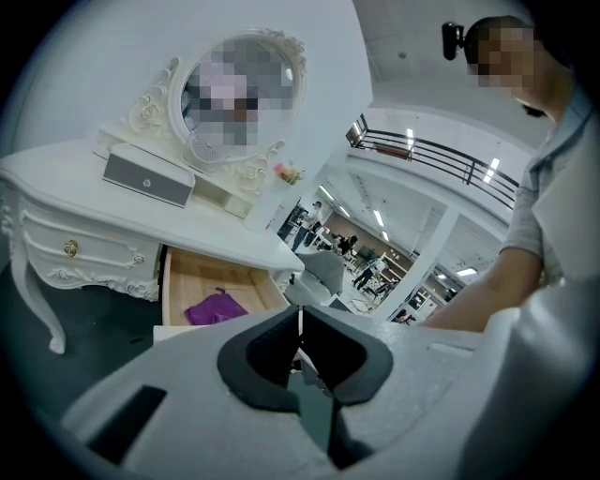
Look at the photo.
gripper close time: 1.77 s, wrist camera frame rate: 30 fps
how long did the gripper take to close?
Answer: the gripper took 1.77 s to close.
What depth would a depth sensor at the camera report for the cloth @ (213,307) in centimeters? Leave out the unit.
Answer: 29.8
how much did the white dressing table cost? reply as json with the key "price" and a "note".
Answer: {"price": null, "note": "can't tell the price from a photo"}
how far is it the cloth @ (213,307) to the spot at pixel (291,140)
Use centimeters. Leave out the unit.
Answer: 78.8
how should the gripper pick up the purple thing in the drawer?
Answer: pinch a raised fold and lift gently
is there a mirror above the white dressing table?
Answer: yes, there is
